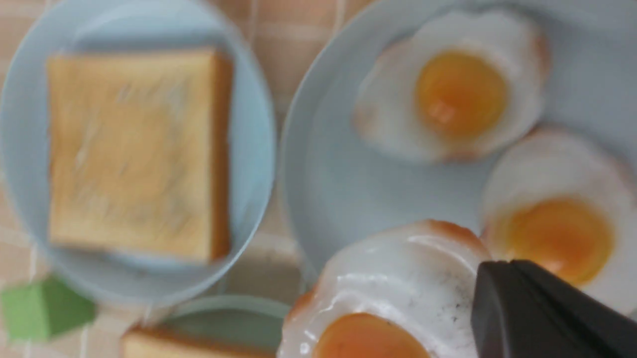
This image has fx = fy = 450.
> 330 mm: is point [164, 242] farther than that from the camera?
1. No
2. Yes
1
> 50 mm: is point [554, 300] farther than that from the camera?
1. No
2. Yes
2
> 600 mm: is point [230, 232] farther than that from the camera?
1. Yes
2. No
2
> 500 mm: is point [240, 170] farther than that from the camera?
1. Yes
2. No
2
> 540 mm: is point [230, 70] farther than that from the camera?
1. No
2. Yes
1
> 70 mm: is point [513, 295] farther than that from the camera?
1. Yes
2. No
1
